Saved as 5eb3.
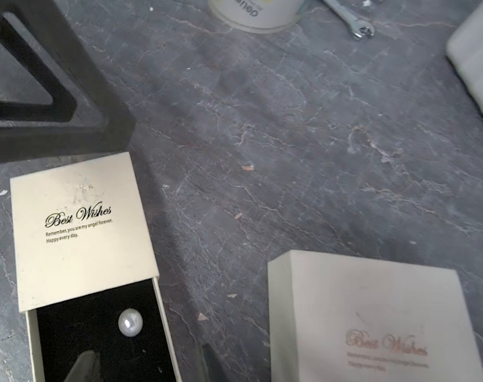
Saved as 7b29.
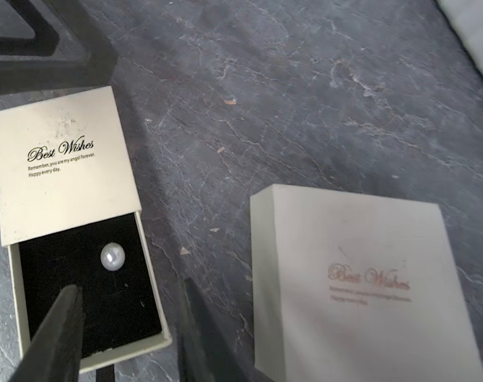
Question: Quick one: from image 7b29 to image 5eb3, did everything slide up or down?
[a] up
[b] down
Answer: [b]

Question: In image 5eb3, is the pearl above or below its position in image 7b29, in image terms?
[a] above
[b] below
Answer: [b]

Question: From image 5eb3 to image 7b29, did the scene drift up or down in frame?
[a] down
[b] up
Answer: [b]

